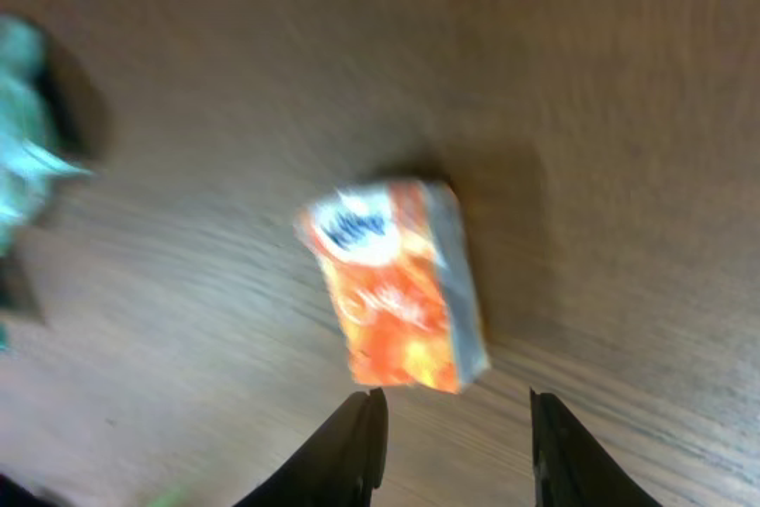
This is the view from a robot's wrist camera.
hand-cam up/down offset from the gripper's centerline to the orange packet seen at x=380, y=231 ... 1.7 cm up
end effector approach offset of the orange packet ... 6.2 cm
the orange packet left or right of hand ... Left
